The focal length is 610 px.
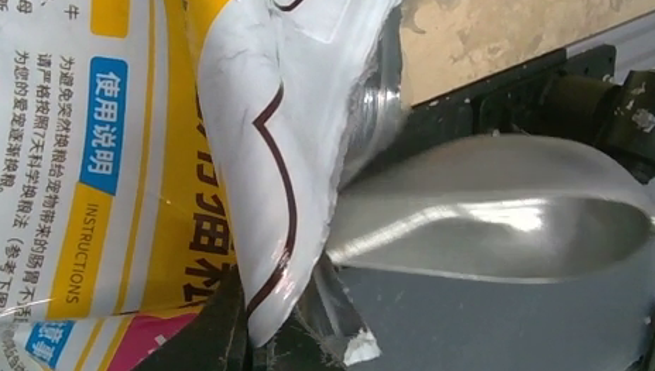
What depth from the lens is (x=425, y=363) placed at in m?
0.618

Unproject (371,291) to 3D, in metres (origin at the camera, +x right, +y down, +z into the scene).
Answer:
(0.038, 0.091, 0.529)

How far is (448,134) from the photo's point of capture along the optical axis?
1.727 ft

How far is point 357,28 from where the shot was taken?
0.183m

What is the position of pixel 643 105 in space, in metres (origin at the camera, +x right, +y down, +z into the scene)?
(0.246, -0.063, 0.485)

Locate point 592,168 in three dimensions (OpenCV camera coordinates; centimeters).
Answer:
(10.5, -0.7, 24.7)

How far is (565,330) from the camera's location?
784 millimetres

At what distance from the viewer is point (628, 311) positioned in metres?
0.882

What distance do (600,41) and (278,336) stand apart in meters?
0.617

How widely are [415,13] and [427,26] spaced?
0.017 metres

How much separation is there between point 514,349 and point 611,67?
33.1 cm

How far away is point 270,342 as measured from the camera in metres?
0.096

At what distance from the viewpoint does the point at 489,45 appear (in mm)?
525

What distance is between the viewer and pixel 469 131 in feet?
1.772

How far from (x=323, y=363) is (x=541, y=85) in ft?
1.749

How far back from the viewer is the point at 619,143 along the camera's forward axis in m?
0.492
